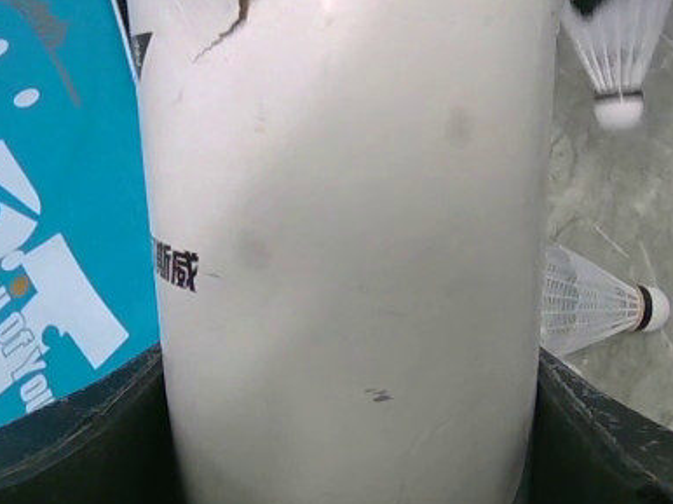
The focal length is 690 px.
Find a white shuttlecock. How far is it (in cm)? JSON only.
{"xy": [590, 306], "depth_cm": 38.9}
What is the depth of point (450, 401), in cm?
9.1
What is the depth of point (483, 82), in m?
0.08
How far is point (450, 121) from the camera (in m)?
0.08
